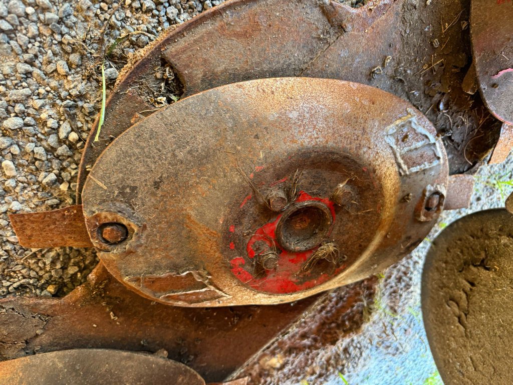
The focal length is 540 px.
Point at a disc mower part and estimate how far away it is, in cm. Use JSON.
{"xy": [236, 180], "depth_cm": 55.4}
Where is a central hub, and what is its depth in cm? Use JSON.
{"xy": [303, 226], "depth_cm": 62.4}
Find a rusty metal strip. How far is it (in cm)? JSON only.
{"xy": [51, 228], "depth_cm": 57.5}
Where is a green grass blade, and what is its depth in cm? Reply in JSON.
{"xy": [102, 102], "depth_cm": 56.7}
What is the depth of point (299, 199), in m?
0.591
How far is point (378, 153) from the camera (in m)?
0.600
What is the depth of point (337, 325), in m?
0.796
